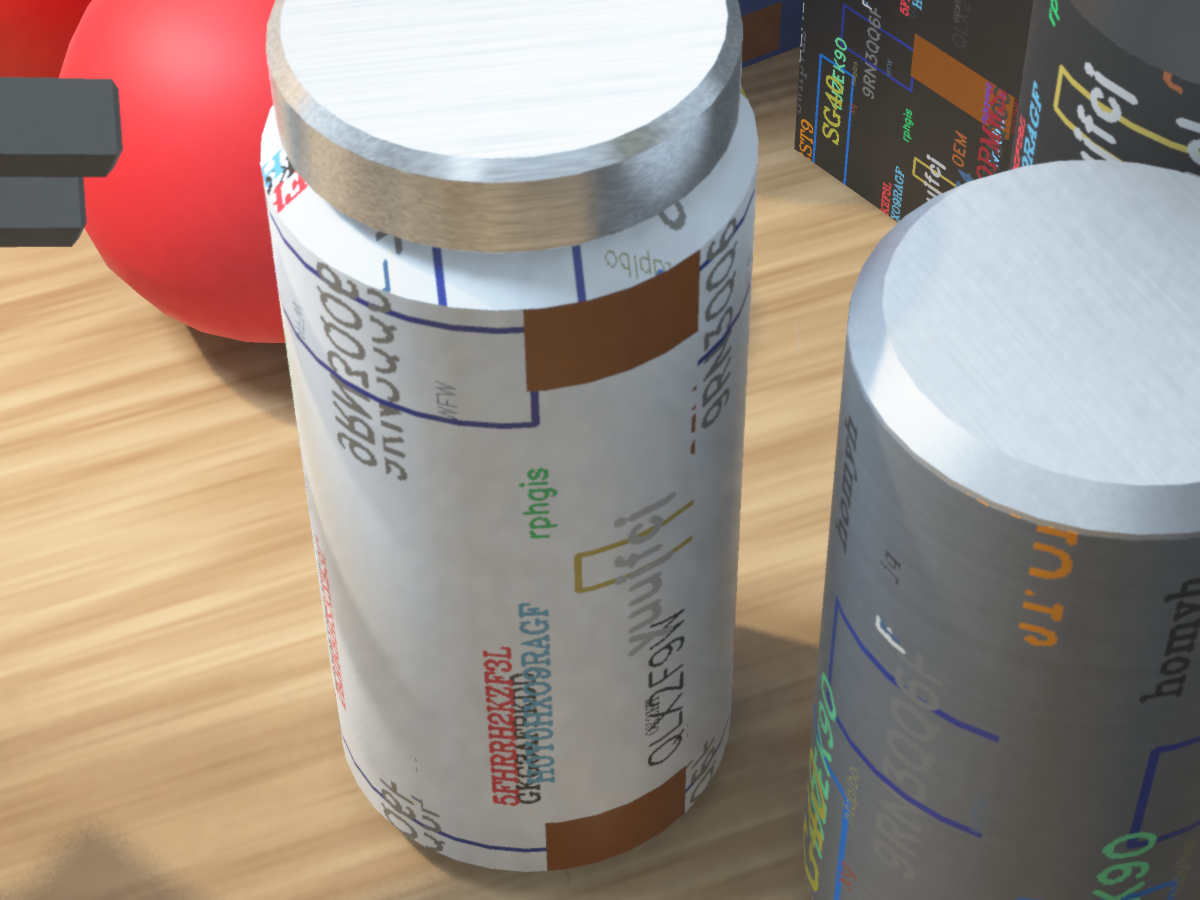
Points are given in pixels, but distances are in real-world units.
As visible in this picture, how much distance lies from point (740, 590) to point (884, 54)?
0.113 metres

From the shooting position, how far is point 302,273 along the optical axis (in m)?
0.315

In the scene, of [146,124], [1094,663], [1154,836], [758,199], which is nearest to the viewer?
[1094,663]

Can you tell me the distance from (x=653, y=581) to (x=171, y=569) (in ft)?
0.409

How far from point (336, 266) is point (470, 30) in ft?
0.110

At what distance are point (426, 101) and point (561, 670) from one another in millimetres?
93

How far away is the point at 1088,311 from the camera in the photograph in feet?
1.010

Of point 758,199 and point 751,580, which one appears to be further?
point 758,199

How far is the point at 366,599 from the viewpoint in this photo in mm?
355

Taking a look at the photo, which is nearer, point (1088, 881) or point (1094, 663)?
point (1094, 663)

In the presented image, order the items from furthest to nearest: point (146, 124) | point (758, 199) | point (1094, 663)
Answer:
point (758, 199)
point (146, 124)
point (1094, 663)

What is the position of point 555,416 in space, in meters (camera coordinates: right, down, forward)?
(-0.006, -0.004, 0.316)

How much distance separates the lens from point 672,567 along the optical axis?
34.9 centimetres

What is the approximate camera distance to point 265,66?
0.426 m

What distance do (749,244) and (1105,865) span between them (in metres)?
0.097

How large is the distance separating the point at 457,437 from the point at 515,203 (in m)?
0.039

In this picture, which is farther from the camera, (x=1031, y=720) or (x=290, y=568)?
(x=290, y=568)

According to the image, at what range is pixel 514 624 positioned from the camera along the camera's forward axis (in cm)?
34.5

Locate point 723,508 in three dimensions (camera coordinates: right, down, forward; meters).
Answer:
(0.018, 0.008, 0.355)

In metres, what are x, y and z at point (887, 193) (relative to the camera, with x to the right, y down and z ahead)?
(0.058, -0.051, 0.499)

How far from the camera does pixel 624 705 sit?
36.5 centimetres

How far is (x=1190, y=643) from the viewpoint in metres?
0.304

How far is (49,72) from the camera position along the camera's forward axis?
494 millimetres
